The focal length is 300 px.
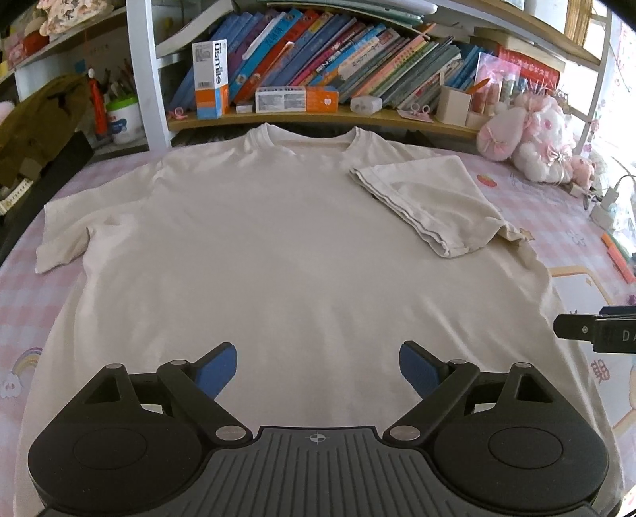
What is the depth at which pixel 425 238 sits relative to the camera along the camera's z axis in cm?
29.3

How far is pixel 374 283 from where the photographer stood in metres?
0.249

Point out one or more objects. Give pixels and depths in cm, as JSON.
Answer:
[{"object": "flat T-shirt", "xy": [278, 247], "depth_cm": 27.6}]

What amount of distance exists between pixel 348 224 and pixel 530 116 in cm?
45.1

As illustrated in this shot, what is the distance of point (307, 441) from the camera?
59 mm

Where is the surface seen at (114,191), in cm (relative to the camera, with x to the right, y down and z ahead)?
(-30.9, -12.3, 35.8)

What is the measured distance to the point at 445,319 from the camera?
8.82 inches

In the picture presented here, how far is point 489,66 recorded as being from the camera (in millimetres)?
424

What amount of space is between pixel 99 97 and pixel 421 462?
2.212ft

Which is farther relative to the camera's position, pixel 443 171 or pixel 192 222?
pixel 443 171

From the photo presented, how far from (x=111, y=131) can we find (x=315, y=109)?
0.433 m

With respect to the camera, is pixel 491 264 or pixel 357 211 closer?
pixel 491 264

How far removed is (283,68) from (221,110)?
14.2 centimetres

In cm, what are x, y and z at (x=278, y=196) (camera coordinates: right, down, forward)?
(-4.7, -9.0, 33.6)

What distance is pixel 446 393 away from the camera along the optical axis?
7.7 centimetres

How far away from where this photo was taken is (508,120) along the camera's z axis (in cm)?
42.6

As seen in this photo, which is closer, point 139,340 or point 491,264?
point 139,340

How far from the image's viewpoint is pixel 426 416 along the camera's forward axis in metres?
0.067
